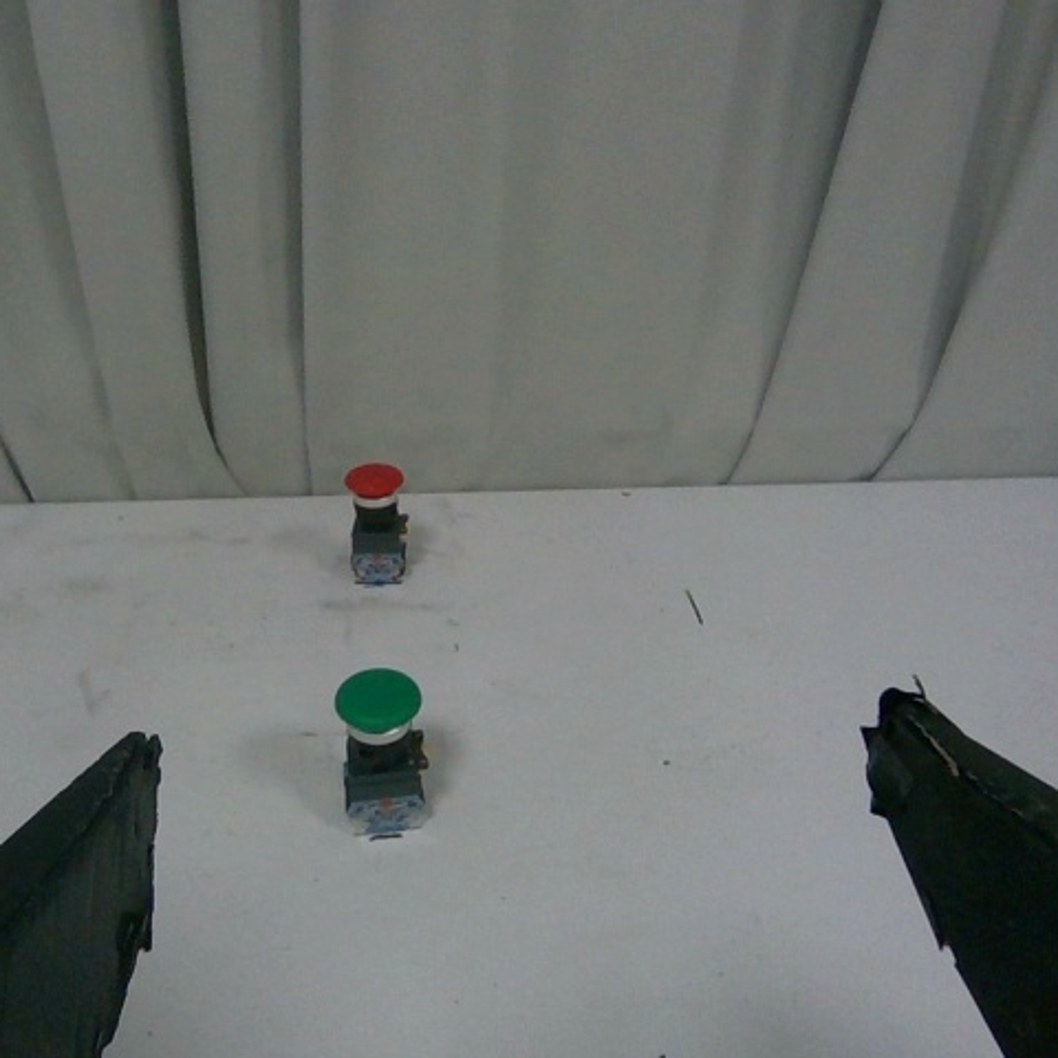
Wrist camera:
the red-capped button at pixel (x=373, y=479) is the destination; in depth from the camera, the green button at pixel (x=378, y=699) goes farther
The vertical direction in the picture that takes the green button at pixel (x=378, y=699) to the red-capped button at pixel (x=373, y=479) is up.
